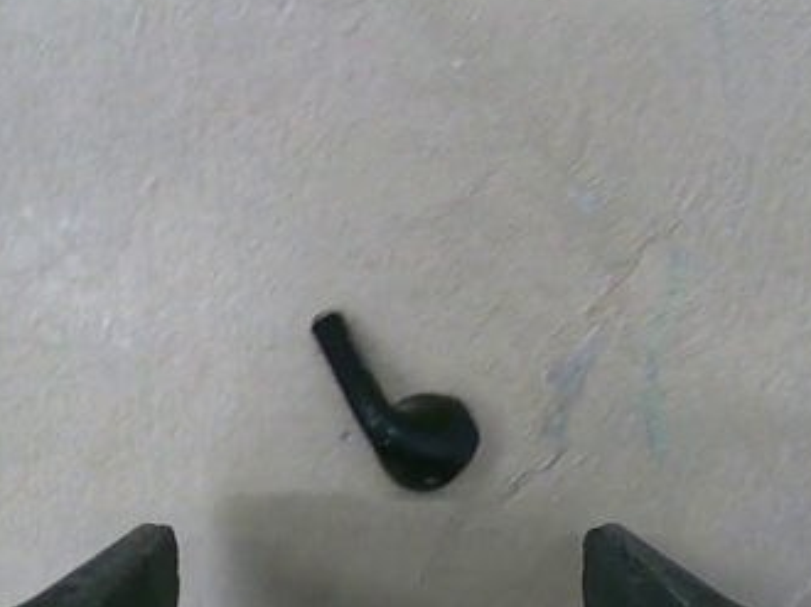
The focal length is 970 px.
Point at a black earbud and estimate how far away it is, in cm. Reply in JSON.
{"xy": [423, 438], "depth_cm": 14.9}
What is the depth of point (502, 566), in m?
0.16
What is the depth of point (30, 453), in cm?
16.7
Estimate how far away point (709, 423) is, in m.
0.15
